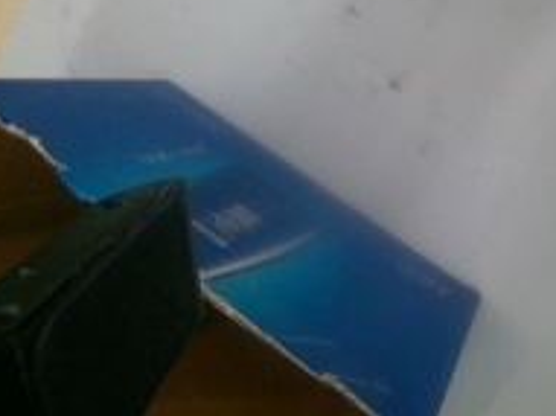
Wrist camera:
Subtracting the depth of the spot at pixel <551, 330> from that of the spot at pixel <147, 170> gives -6 centimetres.
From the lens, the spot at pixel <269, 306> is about 26 centimetres away.
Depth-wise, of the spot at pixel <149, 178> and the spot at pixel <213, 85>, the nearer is the spot at pixel <149, 178>.
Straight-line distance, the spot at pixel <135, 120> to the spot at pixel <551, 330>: 27 centimetres.
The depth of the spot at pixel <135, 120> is 35 centimetres.
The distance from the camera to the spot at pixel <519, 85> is 34 centimetres.
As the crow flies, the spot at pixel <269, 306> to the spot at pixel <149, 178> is 9 centimetres.
